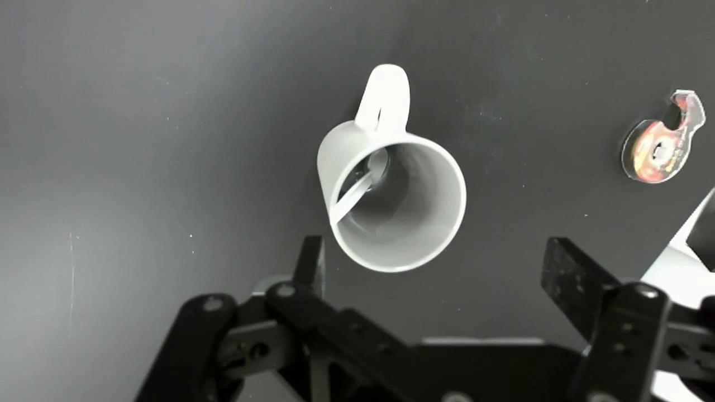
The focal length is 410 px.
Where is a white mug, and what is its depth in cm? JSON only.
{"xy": [393, 186], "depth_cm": 37.4}
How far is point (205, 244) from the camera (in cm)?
36.0
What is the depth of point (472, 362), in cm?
9.0
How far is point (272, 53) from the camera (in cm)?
32.1
